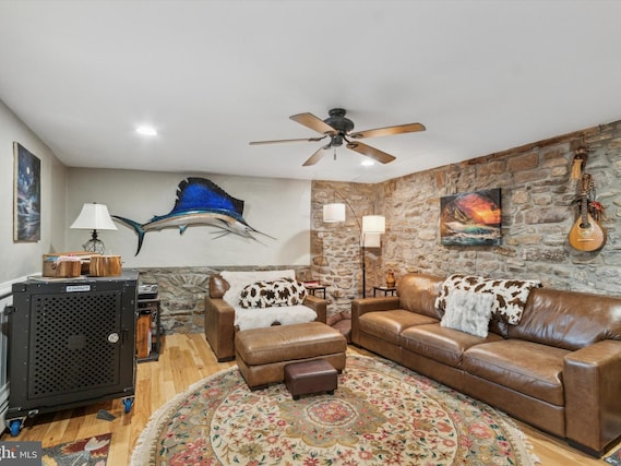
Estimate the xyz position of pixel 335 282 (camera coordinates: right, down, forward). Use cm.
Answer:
(40, 79, 543)

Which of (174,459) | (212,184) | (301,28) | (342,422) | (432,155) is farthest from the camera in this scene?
(212,184)

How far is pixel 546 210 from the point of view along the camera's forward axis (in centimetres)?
318

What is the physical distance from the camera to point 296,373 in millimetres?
2756

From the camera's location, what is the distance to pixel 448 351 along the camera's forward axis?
2.90 meters

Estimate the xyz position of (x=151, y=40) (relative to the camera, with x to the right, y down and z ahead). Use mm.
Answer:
(-772, -931, 1655)

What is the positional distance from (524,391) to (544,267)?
1.38 m

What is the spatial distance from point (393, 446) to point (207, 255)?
11.4 ft

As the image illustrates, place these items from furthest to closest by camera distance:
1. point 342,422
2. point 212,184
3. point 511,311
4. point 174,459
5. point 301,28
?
point 212,184 > point 511,311 > point 342,422 > point 174,459 > point 301,28

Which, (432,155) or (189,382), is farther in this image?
(432,155)

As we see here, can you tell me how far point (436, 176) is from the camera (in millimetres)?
4445

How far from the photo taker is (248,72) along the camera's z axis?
1.96m

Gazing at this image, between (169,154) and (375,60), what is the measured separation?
2.73 metres

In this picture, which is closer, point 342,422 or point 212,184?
point 342,422

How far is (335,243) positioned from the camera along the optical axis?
5432 mm

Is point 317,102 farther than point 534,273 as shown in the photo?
No

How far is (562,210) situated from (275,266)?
356 centimetres

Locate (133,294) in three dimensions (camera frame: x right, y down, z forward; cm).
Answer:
(-131, 45, 253)

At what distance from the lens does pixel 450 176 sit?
13.9ft

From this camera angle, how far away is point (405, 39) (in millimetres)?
1631

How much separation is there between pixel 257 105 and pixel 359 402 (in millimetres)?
2413

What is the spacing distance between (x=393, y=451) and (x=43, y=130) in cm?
369

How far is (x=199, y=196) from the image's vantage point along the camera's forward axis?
4.74 m
